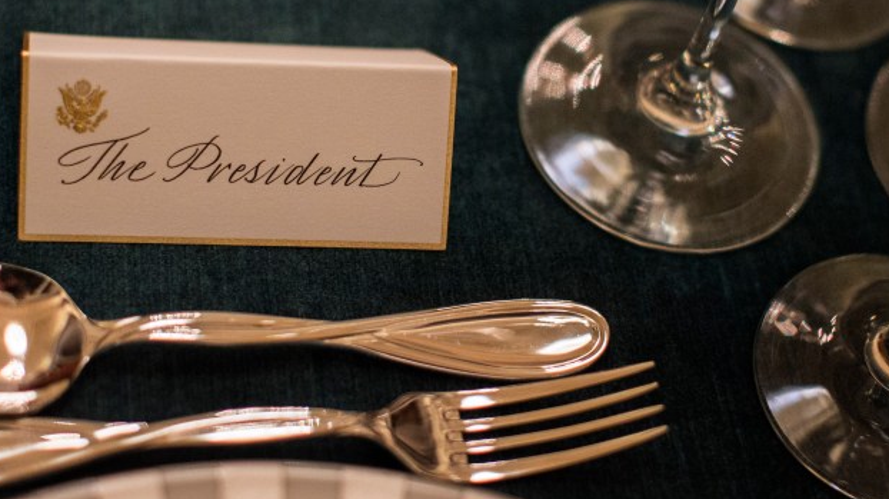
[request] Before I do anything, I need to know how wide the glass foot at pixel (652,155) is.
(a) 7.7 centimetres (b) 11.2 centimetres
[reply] (a)
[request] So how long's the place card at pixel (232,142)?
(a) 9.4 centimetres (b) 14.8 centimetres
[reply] (a)
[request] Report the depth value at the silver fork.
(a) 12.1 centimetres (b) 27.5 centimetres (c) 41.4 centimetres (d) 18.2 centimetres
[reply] (c)
